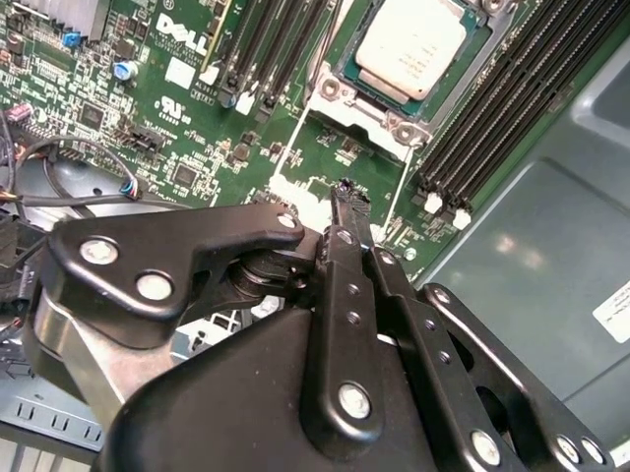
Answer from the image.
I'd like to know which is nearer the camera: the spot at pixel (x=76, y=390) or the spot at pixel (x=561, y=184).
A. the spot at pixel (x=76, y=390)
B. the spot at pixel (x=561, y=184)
A.
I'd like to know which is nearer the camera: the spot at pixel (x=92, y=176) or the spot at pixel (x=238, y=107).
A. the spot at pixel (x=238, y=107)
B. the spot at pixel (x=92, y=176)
A.
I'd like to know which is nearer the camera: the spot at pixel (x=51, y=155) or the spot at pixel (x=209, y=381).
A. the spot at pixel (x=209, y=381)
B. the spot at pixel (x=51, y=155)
A.
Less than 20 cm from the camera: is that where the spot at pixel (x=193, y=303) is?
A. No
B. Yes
B.
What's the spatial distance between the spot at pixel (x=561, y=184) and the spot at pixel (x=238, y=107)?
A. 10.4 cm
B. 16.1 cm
B.
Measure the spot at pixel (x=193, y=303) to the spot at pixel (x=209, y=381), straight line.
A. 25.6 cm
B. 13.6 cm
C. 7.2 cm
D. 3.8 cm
D.
